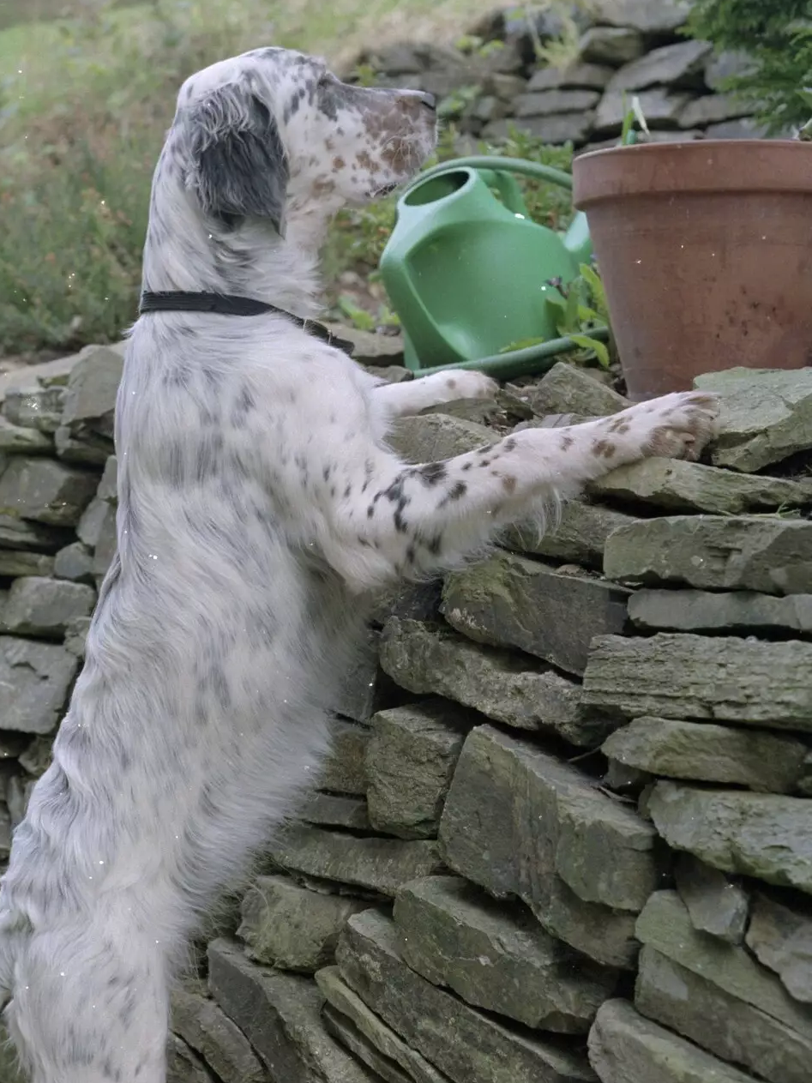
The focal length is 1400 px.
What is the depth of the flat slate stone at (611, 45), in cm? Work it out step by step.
Opposite edges: (578, 45), (644, 49)
Real span ≈ 29.8 cm
Apparent span = sqrt((644 - 578)^2 + (49 - 45)^2) = 66 px
Distance from the camera = focal length * real span / apparent span = 1400 * 29.8 / 66 = 632.1 cm
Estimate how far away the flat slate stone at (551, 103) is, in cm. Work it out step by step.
Opposite edges: (513, 106), (600, 98)
Real span ≈ 39.9 cm
Apparent span = sqrt((600 - 513)^2 + (106 - 98)^2) = 87 px
Distance from the camera = focal length * real span / apparent span = 1400 * 39.9 / 87 = 642.1 cm
